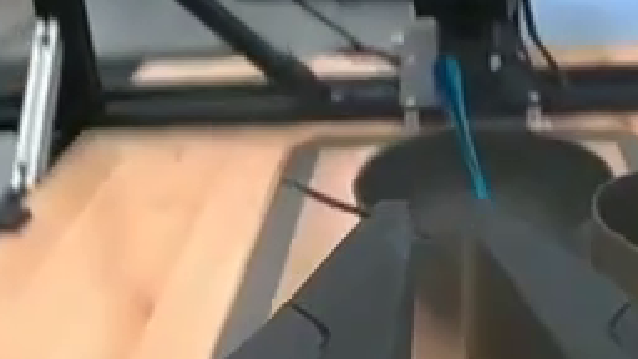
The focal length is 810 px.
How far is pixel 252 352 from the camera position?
68 mm

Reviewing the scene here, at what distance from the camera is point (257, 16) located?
1034 mm

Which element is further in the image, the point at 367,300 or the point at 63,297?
the point at 63,297

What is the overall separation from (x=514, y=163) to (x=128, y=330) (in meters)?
0.263

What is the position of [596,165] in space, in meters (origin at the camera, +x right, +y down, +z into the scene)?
(0.166, -0.008, 0.478)

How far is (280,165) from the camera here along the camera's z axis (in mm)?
666

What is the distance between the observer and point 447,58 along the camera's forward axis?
69.0 cm

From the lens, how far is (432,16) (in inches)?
27.02

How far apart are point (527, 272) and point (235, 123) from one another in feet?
2.209

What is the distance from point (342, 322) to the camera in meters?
0.073

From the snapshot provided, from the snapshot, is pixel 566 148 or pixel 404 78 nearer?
pixel 566 148

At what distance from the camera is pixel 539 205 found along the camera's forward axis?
1.702ft

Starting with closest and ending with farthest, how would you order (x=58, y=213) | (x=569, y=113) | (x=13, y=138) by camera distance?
(x=58, y=213), (x=569, y=113), (x=13, y=138)

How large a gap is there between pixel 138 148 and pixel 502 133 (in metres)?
0.335

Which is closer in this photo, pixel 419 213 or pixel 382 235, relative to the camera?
pixel 382 235

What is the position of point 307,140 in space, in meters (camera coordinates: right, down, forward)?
(-0.009, -0.034, 0.704)

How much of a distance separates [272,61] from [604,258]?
44.8cm

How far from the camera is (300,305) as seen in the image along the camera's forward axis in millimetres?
77

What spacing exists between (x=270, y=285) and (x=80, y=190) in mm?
219

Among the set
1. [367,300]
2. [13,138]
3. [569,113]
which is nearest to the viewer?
[367,300]

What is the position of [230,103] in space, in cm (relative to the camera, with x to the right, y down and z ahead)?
(-8.0, -7.1, 75.3)

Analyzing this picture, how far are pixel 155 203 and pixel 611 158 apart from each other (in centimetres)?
35.5

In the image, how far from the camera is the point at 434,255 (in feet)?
1.713
